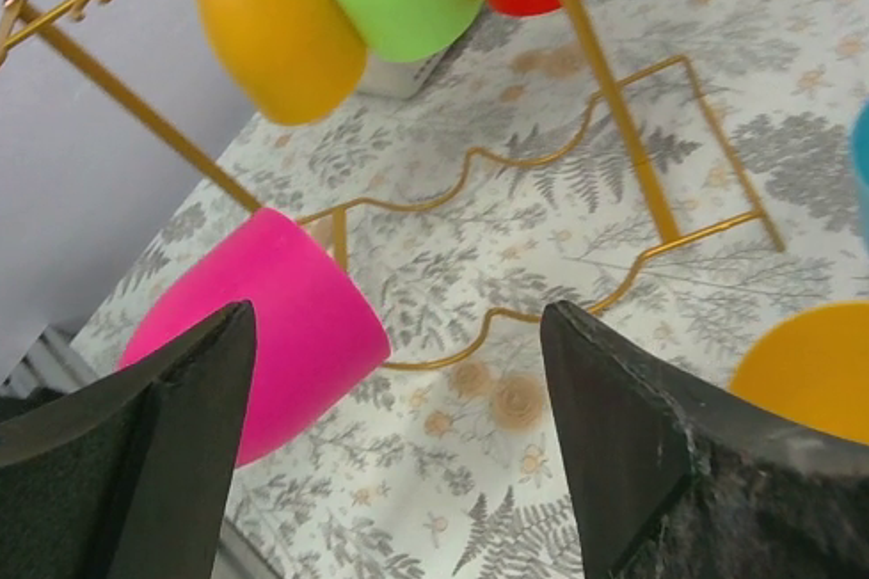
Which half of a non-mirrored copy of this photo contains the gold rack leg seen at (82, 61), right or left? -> left
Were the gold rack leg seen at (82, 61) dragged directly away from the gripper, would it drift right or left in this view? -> left
